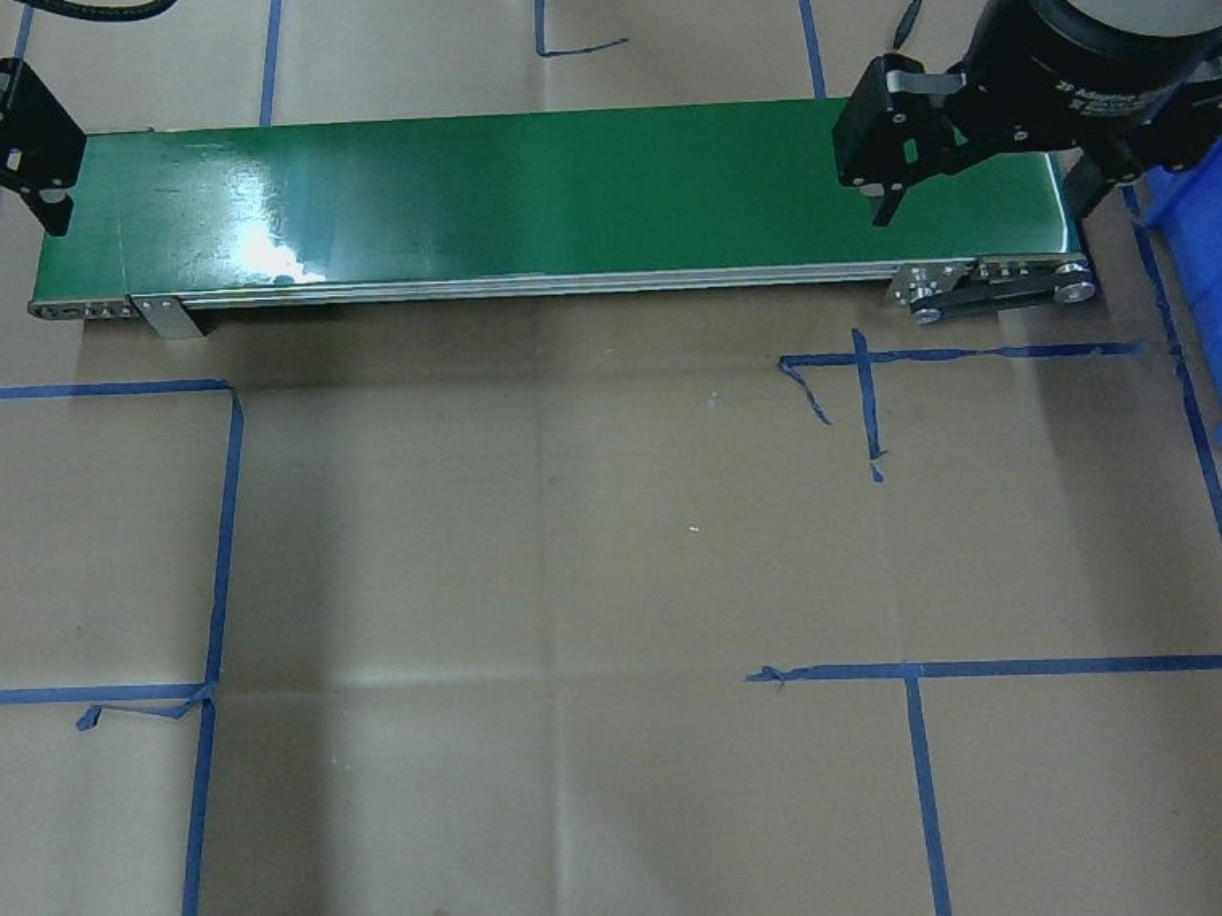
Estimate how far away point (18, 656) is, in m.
0.810
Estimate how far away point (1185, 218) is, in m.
0.879
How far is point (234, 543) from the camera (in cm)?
84.1
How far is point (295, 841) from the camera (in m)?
0.751
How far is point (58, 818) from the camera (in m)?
0.767
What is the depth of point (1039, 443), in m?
0.839
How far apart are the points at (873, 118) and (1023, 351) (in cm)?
48.7
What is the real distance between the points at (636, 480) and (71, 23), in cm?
69.3
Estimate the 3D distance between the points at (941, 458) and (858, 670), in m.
0.174
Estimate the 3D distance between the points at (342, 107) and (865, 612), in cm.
61.0
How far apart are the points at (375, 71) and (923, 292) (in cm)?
51.1
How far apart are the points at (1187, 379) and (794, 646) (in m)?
0.374
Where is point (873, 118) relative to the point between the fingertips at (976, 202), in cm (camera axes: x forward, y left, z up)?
-8.0, 7.4, 2.1
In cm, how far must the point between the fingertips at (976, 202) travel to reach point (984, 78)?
12.3
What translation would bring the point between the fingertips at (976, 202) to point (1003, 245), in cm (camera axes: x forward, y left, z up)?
29.3, -13.9, 1.7
